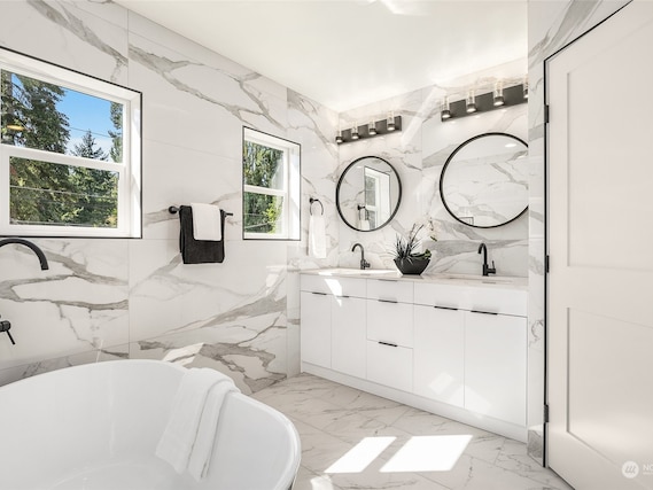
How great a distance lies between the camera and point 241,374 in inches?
111

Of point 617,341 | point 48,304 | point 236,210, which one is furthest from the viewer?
point 236,210

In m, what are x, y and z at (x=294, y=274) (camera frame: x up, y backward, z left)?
(-0.28, -3.30, 0.30)

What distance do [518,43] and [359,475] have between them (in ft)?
9.92

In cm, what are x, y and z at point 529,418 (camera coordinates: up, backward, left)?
(-100, -197, -117)

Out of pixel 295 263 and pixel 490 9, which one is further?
pixel 295 263

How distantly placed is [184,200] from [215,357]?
3.84ft

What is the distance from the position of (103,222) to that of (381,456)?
217 cm

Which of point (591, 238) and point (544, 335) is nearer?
point (591, 238)

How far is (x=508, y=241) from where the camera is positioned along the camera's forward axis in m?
2.74

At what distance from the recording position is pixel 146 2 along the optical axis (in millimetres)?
2141

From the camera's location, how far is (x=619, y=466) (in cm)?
146

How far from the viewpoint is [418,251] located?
3243mm

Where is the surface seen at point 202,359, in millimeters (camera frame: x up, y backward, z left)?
(-829, -2566, 891)

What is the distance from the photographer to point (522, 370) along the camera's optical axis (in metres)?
2.06

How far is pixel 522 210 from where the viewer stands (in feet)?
8.67

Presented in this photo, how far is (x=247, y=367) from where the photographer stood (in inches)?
113

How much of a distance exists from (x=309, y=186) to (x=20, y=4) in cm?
224

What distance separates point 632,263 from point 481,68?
2.13 metres

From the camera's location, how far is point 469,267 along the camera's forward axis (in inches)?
115

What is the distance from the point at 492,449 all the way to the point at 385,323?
1056mm

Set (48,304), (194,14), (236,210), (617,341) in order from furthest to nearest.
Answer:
(236,210)
(194,14)
(48,304)
(617,341)
